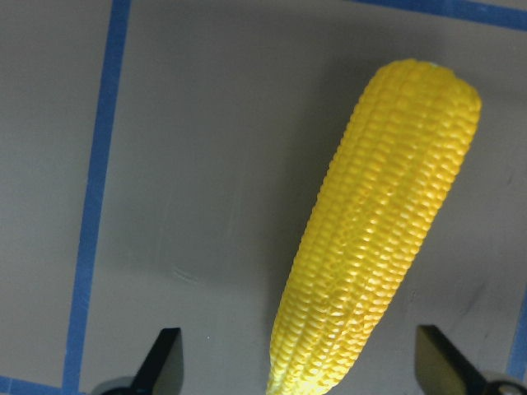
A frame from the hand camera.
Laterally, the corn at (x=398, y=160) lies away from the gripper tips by 4 centimetres right.
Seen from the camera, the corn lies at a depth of 15 centimetres.
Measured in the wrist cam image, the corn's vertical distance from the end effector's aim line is 7 centimetres up.
